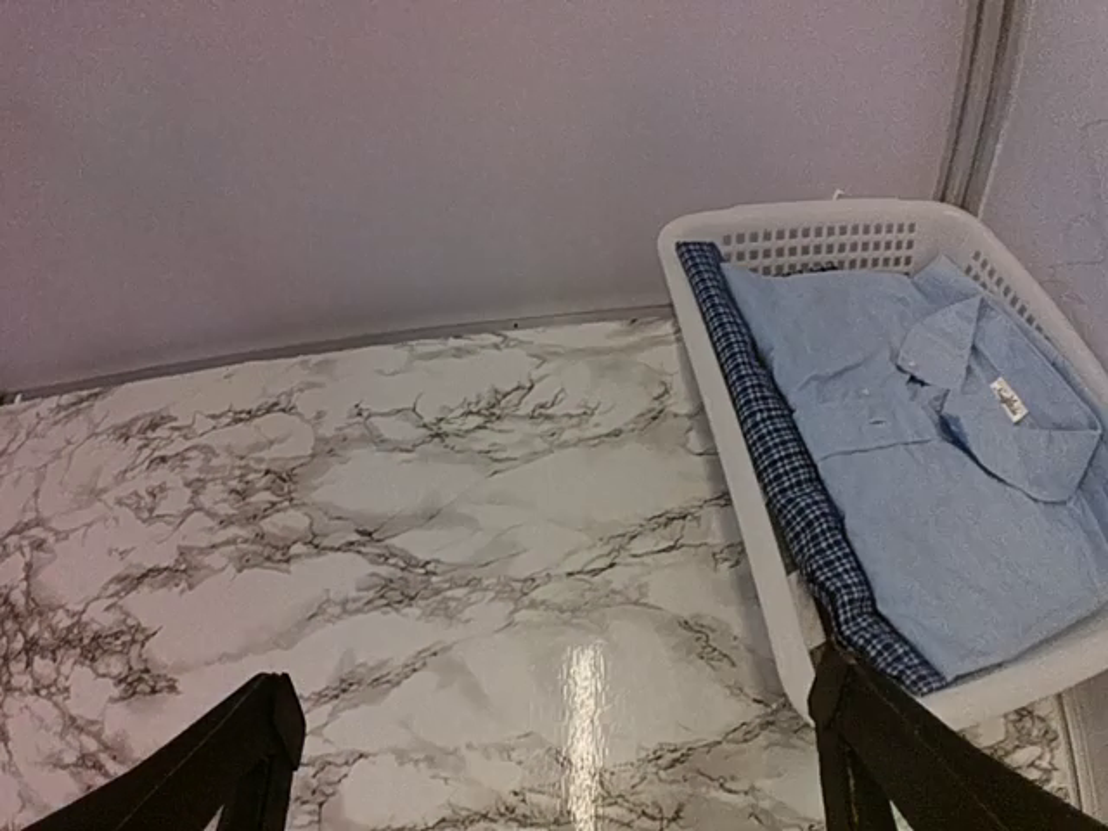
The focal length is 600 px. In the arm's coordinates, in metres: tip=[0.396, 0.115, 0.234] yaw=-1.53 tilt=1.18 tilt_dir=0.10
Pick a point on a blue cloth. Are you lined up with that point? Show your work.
Blue cloth: pixel (809, 523)
Spot straight below the gripper: (606, 800)
Gap right in the picture ≈ 0.104 m
Gap up in the picture ≈ 0.102 m
Picture right, in the arm's axes = (cos(yaw), sin(yaw)) = (cos(-1.53), sin(-1.53)) = (0.041, -0.999)
Picture up, in the arm's axes = (-sin(yaw), cos(yaw)) = (0.999, 0.041)
Move = gap right · picture right + gap up · picture up = 0.104 · (0.041, -0.999) + 0.102 · (0.999, 0.041) = (0.106, -0.100) m
Target = tip + move = (0.396, 0.115) + (0.106, -0.100) = (0.502, 0.015) m
Distance to move = √(0.106² + (-0.100)²) = 0.146 m
Lined up (within 0.02 m)? 0.146 ≥ 0.02, so no
